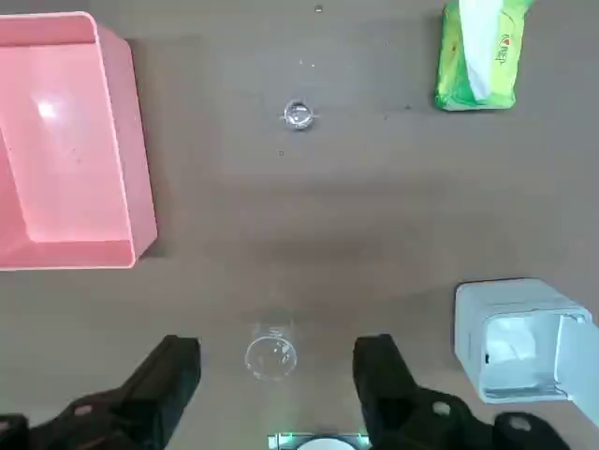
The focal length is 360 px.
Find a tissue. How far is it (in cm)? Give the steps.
Position in the image: (483, 30)
Edges: (440, 50), (519, 58)
Size in pixels = sqrt((519 - 440)^2 + (58 - 50)^2) = 79 px
Physical size ≈ 9.7 cm
Distance = focal length * physical size / size in pixels = 360 * 9.7 / 79 = 44.2 cm
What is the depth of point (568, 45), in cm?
50.2
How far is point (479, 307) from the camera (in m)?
0.523
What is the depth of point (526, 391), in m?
0.548
